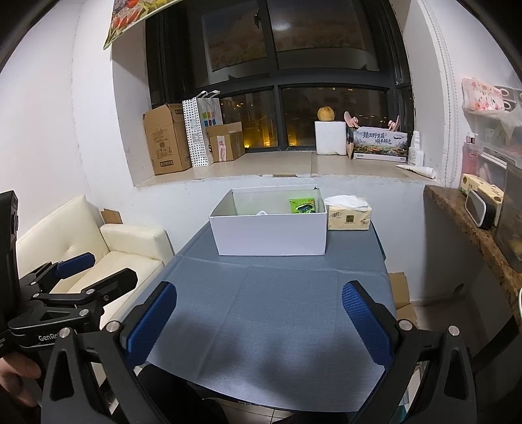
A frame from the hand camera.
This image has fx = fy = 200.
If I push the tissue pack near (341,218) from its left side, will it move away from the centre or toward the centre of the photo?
away from the centre
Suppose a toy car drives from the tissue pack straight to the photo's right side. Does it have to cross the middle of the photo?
no
